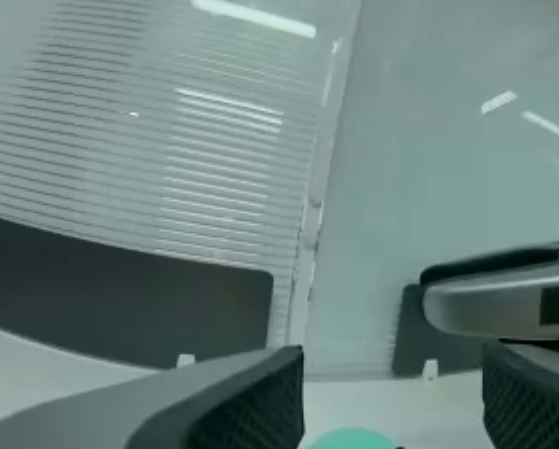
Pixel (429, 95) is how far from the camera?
71.1 centimeters
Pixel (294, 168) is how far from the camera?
70.1 centimeters
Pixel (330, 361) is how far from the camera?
71.2 centimeters
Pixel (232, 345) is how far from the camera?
67.3 centimeters
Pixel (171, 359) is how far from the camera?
66.7 centimeters
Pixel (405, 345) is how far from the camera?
68.9 centimeters
